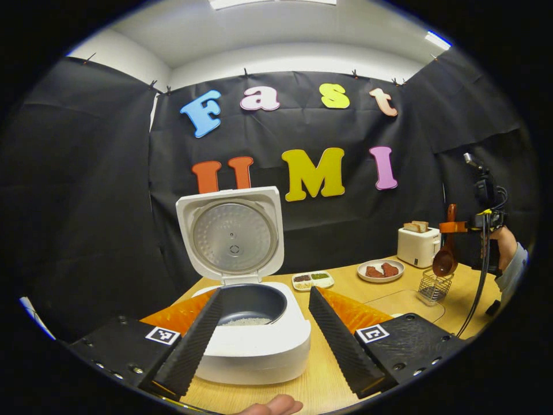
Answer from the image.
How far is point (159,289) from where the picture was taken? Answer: Approx. 75.2 cm.
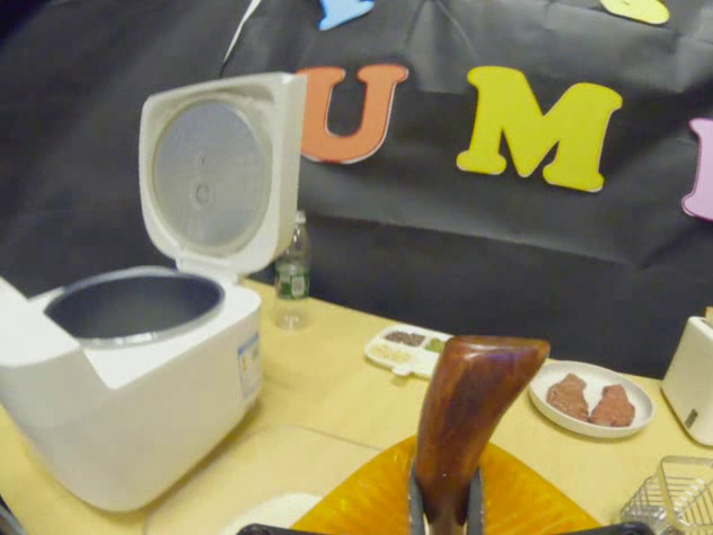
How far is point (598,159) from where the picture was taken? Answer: Approx. 63.4 cm.
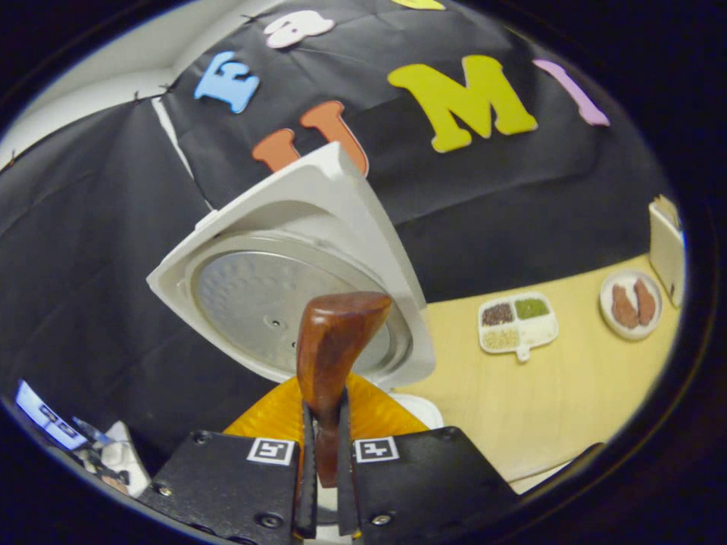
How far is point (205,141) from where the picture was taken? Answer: Approx. 51.2 cm.
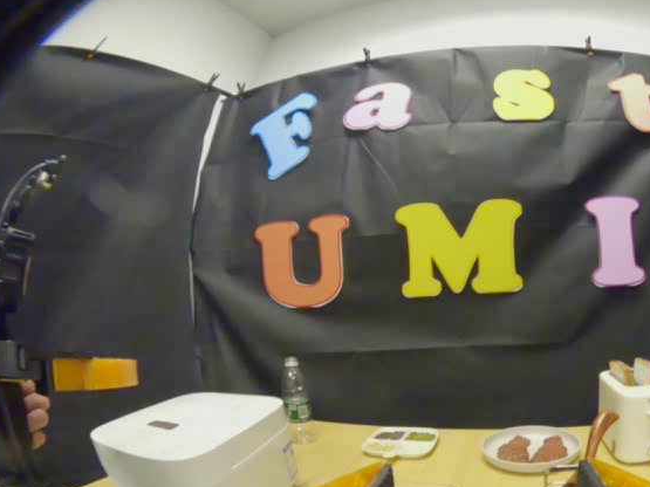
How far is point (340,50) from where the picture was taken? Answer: Approx. 138.8 cm.
